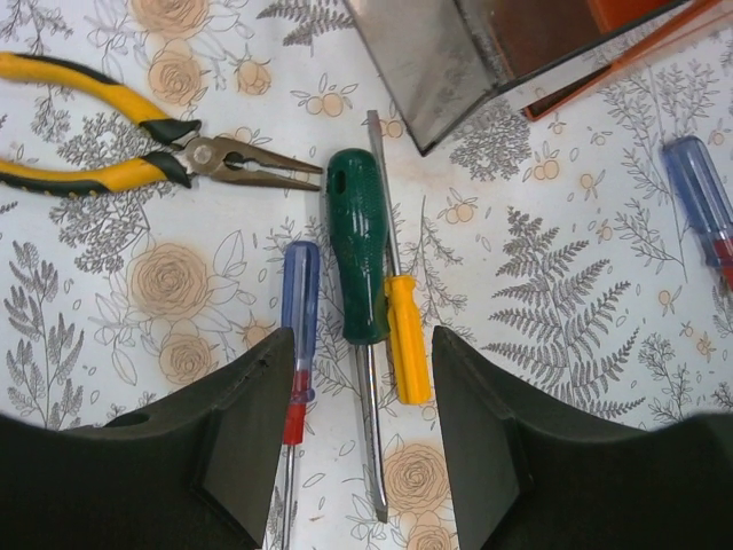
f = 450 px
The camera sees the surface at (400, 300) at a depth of two hundred thirty-six millimetres.
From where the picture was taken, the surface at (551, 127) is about two hundred sixty-five millimetres away.
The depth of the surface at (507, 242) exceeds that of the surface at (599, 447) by two hundred eighteen millimetres.
